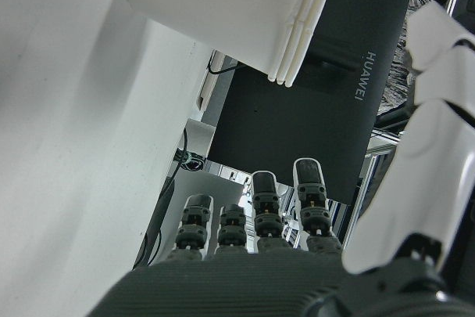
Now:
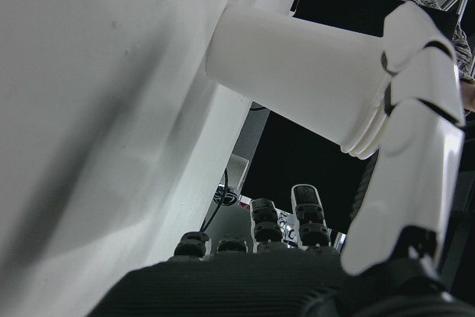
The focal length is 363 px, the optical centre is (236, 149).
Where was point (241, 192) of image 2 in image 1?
[209, 158]
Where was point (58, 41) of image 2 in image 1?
out of view
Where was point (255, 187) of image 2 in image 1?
[221, 151]
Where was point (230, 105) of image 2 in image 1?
[175, 54]
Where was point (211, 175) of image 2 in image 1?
[164, 131]
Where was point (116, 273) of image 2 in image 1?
[42, 206]
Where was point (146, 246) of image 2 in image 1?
[82, 186]
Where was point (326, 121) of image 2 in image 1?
[248, 46]
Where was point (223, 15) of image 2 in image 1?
out of view
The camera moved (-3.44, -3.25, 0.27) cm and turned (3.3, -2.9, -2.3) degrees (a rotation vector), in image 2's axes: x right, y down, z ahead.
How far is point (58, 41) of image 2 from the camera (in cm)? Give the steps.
Same point in image 1: out of view, so can't triangulate
Depth by eye ≈ 9.4 cm
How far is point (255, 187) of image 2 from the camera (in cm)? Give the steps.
Same point in image 1: (221, 151)
Lens distortion: small
With the camera's turn undone = (221, 151) rotated by (-3.3, 2.9, 2.3) degrees = (239, 172)
Parallax in x = 239 − 255 = -16 px
Pixels from centre = 239 − 236 = 3 px
Depth = (focal length × move right − pixels from centre × move ahead) ÷ parallax = (363 × (-3.44) − 3 × 0.27) ÷ (-16) = (-1248.72 − 0.81) ÷ (-16) = -1249.53 ÷ (-16) = 78.1 cm
